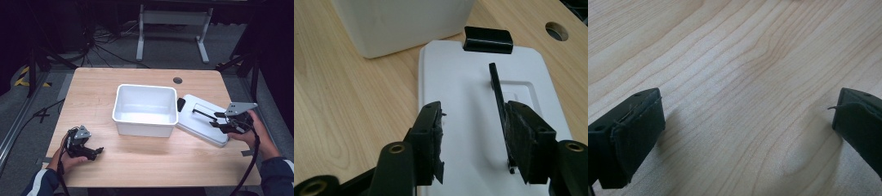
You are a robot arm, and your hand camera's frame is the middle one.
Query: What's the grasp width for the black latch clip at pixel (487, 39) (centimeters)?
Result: 3.1
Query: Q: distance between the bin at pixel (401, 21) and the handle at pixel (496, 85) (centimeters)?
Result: 12.7
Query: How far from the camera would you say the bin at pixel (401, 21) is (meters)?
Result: 0.205
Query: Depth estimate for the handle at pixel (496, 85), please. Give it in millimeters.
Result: 214
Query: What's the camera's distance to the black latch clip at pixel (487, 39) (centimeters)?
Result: 23.9
